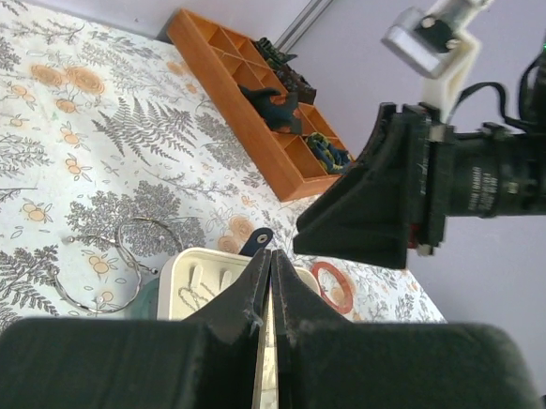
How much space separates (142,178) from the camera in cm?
36.4

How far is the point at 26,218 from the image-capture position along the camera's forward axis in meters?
0.262

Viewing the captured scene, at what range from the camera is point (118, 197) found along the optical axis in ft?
1.083

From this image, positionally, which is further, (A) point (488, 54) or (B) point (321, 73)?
(B) point (321, 73)

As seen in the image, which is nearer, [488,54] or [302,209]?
[302,209]

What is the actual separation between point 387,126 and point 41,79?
32.5 centimetres

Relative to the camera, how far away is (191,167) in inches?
16.91

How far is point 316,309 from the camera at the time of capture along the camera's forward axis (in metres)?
0.086

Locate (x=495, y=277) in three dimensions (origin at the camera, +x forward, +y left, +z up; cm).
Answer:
(70.2, -43.6, -14.2)

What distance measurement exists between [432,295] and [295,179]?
46.4cm

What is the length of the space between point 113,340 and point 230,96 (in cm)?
54.1

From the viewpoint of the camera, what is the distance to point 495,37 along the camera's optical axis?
64.2 centimetres

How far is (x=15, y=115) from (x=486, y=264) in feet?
2.546

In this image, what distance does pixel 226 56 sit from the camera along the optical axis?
0.593 meters

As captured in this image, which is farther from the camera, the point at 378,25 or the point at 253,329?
the point at 378,25

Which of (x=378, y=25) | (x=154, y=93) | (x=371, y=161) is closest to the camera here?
(x=371, y=161)

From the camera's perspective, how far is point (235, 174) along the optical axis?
1.600 ft

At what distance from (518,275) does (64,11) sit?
856mm

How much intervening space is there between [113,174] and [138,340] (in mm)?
340

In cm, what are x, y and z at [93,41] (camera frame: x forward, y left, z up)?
(44.6, 21.9, 19.9)

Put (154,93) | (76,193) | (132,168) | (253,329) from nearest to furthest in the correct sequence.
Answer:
(253,329) < (76,193) < (132,168) < (154,93)

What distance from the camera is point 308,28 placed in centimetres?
80.3

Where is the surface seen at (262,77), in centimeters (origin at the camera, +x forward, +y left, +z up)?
(68.9, 2.0, 23.8)
